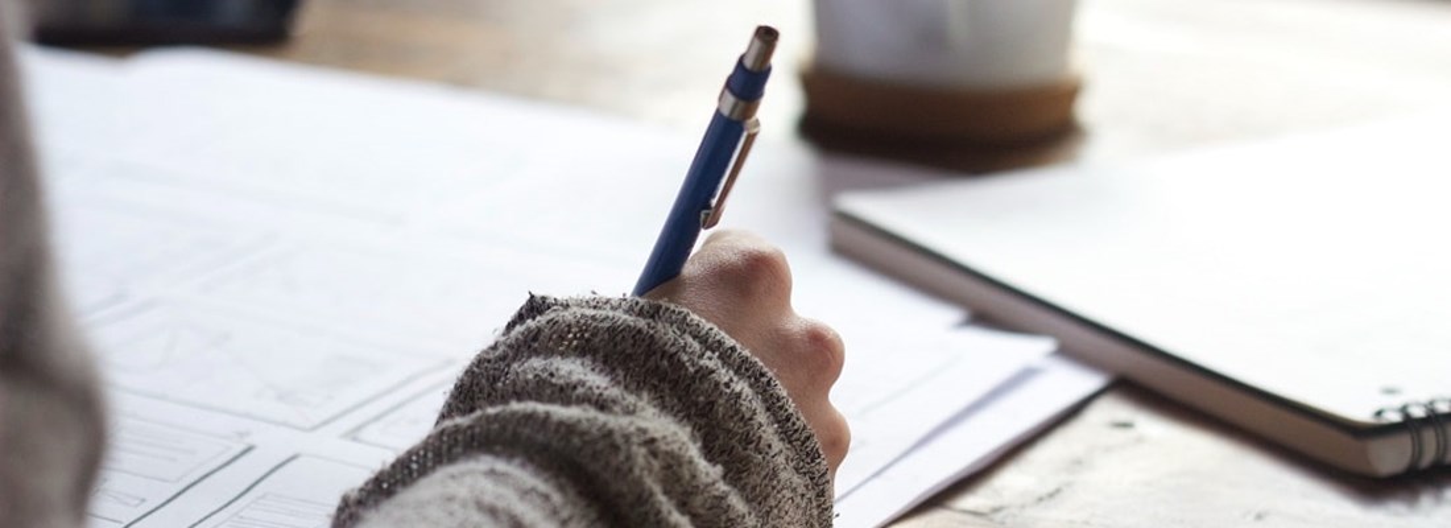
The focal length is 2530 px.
Operator: what length is the pen clip
1) 1 cm
2) 2 cm
3) 5 cm
4) 4 cm
Robot: 4
Operator: Find the distance between the pen clip and the camera.
1) 43 cm
2) 75 cm
3) 25 cm
4) 130 cm
Robot: 2
Operator: From the camera, how far is the pen?
1) 343 cm
2) 123 cm
3) 74 cm
4) 206 cm
Robot: 3
